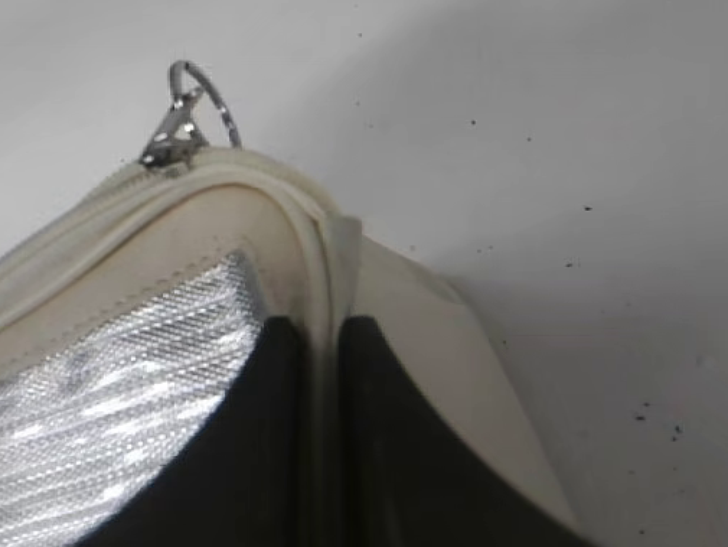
Depth to point (659, 98), please. No need to be exact.
24 cm

Compare the depth of point (126, 120) and point (307, 425); which is closer to the camera?
point (307, 425)

Tell me the distance between point (417, 230) and point (555, 334). No need to be exact.
6 cm

what depth is point (555, 334) at
No need to be exact.
23 cm

distance camera point (276, 129)
No need to be exact.
29 cm

Kindly provide the distance between point (276, 129) and point (126, 120). No need to be exact.
8 cm

How far away from the viewer does point (417, 230) sit? No need to be exact.
26 cm

